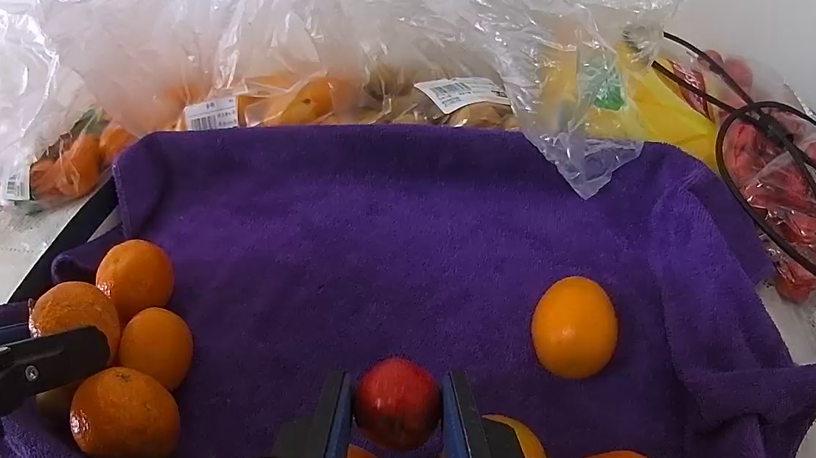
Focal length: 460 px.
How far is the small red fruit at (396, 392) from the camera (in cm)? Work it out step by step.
Actual size ≈ 2.4 cm
Edges: (396, 356), (396, 451)
Apparent size = 451 - 356 = 95 px
Depth = focal length × actual size / apparent size = 460 × 2.4 / 95 = 11.6 cm
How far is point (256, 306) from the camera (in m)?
0.20
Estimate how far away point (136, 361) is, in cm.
15.5
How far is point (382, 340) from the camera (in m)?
0.18
